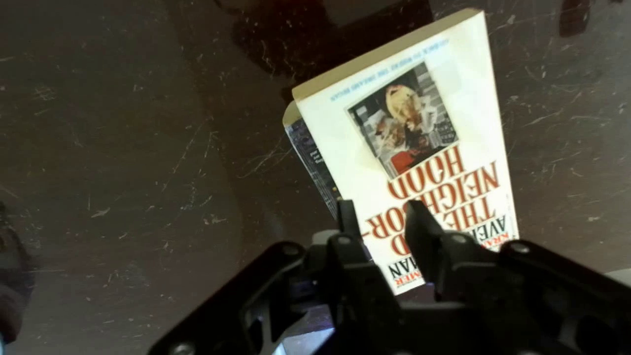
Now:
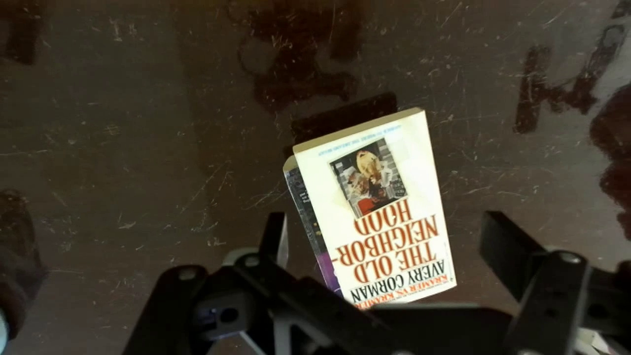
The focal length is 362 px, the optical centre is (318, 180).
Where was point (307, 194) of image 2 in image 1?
[319, 152]
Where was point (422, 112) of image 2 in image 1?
[479, 14]
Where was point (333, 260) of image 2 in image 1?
[364, 234]
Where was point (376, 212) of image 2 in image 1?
[417, 167]
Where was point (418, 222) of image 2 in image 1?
[473, 173]
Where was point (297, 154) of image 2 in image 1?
[299, 101]
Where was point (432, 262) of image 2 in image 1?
[490, 220]
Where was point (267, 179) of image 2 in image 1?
[266, 136]
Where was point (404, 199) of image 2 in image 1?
[454, 146]
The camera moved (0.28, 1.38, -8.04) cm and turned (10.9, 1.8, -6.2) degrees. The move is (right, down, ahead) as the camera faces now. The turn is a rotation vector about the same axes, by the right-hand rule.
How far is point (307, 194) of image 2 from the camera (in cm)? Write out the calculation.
Same point in image 1: (319, 152)
Lens distortion: small
Corrected for the turn = (319, 152) rotated by (-10.9, -1.8, 6.2) degrees = (307, 221)
Parallax in y = 221 − 194 = 27 px
Pixels from centre = 221 − 180 = 41 px
Depth = (focal length × move down − pixels from centre × move ahead) / parallax = (362 × 1.38 − 41 × (-8.04)) / 27 = (499.56 − (-329.64)) / 27 = 829.2 / 27 = 30.7 cm
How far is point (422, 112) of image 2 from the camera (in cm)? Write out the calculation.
Same point in image 1: (479, 14)
Lens distortion: small
Corrected for the turn = (479, 14) rotated by (-10.9, -1.8, 6.2) degrees = (469, 109)
Parallax in x = 469 − 422 = 47 px
Pixels from centre = 469 − 318 = 151 px
Depth = (focal length × move right − pixels from centre × move ahead) / parallax = (362 × 0.28 − 151 × (-8.04)) / 47 = (101.36 − (-1214.04)) / 47 = 1315.4 / 47 = 28.0 cm
